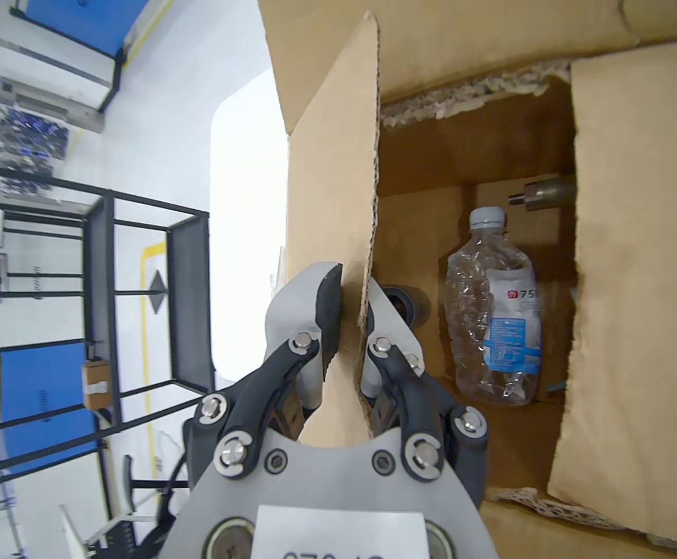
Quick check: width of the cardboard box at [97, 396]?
9.0 centimetres
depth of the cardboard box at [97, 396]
80.4 centimetres
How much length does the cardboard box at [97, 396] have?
16.4 centimetres
